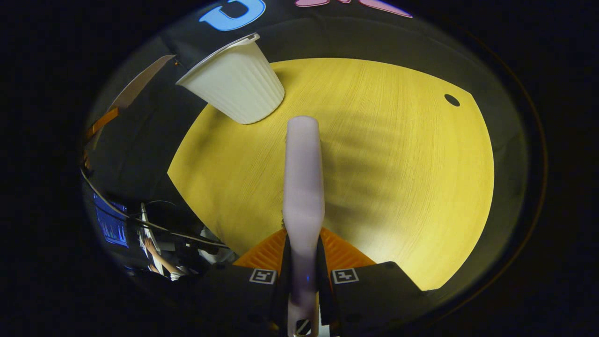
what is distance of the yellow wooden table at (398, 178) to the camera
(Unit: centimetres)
19.8

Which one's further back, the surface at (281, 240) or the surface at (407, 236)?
surface at (407, 236)

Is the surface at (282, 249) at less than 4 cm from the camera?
No

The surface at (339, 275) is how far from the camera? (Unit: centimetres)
6.2

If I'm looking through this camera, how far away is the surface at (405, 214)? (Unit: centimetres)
18.0

